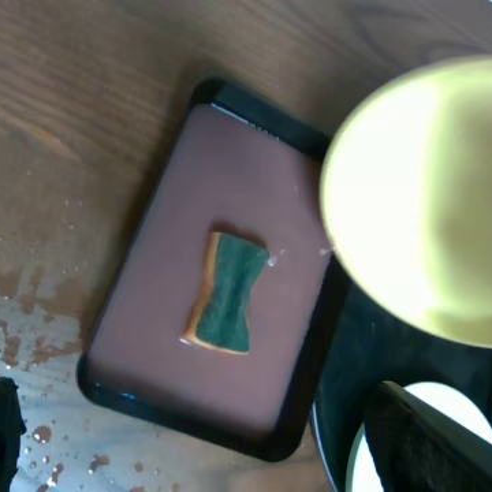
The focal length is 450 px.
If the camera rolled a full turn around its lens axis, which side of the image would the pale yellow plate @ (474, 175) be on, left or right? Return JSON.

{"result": "right"}

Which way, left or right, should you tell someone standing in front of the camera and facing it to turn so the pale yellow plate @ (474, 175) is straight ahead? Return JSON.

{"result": "left"}

